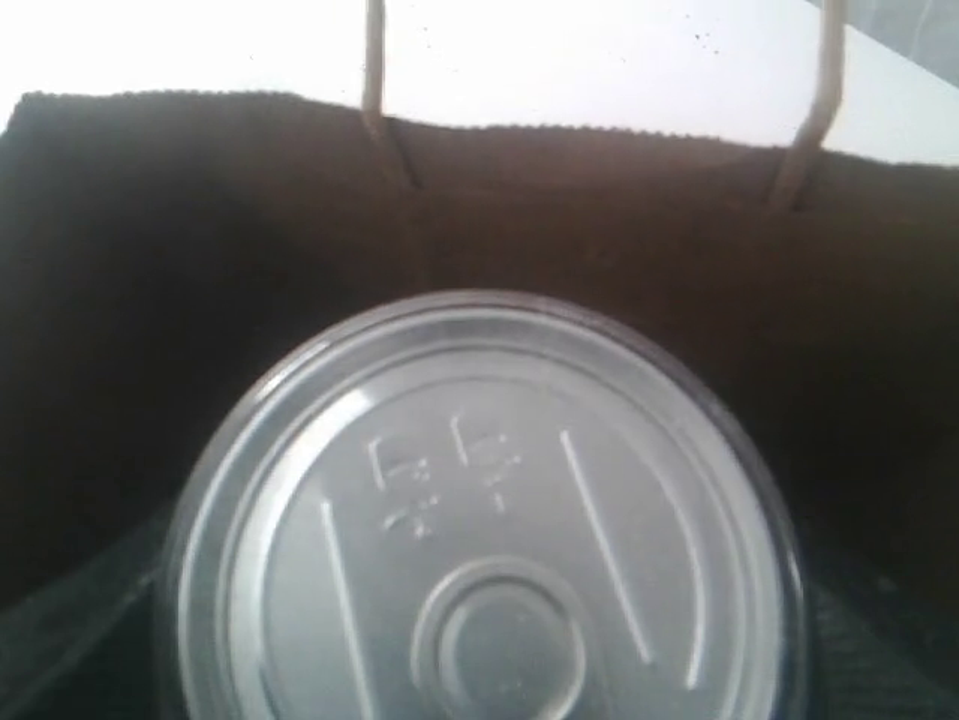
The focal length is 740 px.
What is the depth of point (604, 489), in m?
0.087
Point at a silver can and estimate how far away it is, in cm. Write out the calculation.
Pixel: (486, 527)
Endpoints: (177, 506), (784, 506)
Apparent size = 784 - 177 = 607 px
Real size ~ 6.9 cm
Distance = focal length * real size / apparent size = 740 * 6.9 / 607 = 8.4 cm
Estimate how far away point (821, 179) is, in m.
0.126
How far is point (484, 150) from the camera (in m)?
0.131
